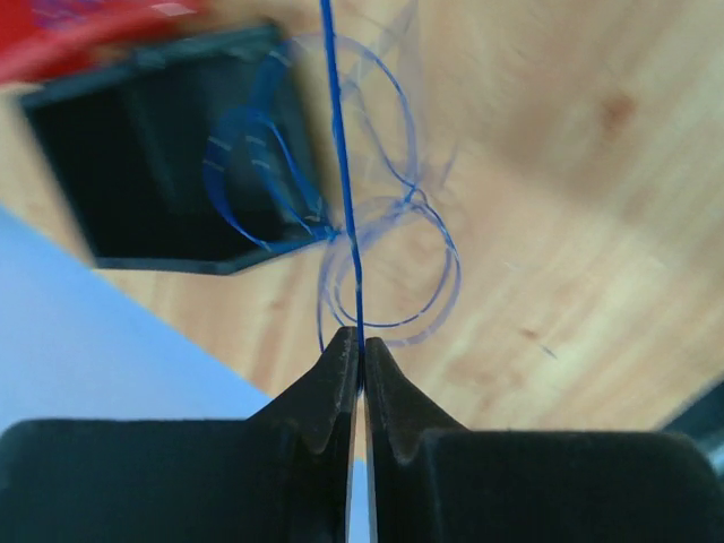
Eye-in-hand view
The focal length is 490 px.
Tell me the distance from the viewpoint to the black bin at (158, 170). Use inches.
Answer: 14.8
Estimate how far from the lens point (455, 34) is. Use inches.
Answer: 9.5
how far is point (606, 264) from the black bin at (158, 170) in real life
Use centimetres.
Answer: 31.9
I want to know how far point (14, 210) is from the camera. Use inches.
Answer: 22.4
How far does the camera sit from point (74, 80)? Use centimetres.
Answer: 27.7
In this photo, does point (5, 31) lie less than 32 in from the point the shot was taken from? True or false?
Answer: True.
